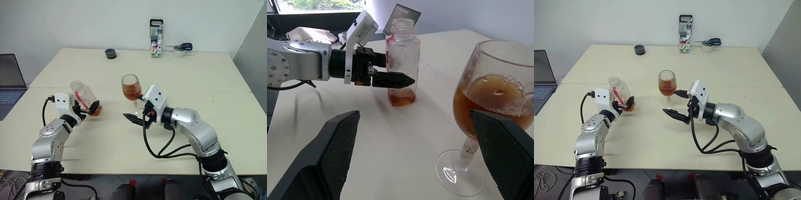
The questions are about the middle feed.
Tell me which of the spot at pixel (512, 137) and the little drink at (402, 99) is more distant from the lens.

the little drink at (402, 99)

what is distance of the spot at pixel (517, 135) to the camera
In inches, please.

roughly 2.7 in

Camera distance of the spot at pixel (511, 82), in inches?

roughly 4.9 in

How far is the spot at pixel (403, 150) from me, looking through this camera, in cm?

roughly 25.9 cm

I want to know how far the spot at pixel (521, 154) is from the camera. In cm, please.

roughly 6.2 cm

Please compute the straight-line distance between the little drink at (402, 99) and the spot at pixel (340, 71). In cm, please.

roughly 12.7 cm

